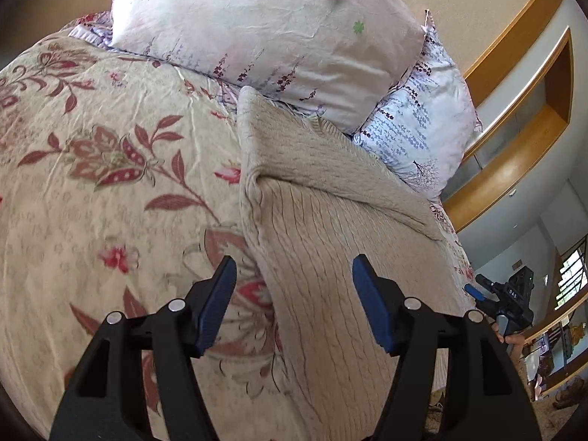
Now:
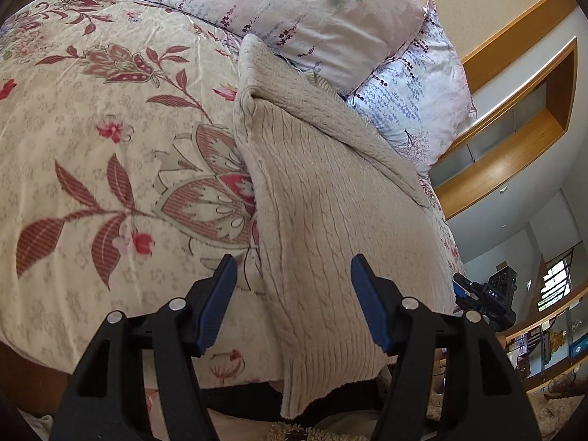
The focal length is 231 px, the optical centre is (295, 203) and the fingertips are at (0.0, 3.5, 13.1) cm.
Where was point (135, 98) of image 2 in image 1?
[132, 207]
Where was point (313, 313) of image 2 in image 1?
[335, 398]
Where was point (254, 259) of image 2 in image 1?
[280, 365]
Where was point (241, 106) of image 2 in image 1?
[247, 197]
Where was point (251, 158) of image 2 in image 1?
[265, 268]
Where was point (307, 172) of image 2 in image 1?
[323, 260]
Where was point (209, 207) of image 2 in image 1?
[232, 327]
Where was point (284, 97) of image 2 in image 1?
[291, 168]
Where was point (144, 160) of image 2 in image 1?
[158, 289]
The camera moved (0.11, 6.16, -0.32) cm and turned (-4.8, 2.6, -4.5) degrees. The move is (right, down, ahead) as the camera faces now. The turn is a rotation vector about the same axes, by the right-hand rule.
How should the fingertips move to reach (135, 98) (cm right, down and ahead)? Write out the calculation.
Match in image 1: (132, 207)
Lens distortion: too large to triangulate
Depth by eye ≈ 12.9 cm
Right of the camera ≈ -12.0 cm
Down from the camera ≈ -7.9 cm
Offset = (right, down, depth) − fingertips = (-12.0, -7.9, 12.9) − (0.0, 3.5, 13.1) = (-12.0, -11.4, -0.2) cm
Would the fingertips close on that exact spot? no
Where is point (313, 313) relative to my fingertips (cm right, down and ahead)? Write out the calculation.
Match in image 1: (335, 398)
Lens distortion: too large to triangulate
Depth by eye ≈ 13.4 cm
Right of the camera ≈ 1.1 cm
Down from the camera ≈ 7.0 cm
Offset = (right, down, depth) − fingertips = (1.1, 7.0, 13.4) − (0.0, 3.5, 13.1) = (1.1, 3.5, 0.3) cm
Would the fingertips close on that exact spot? no
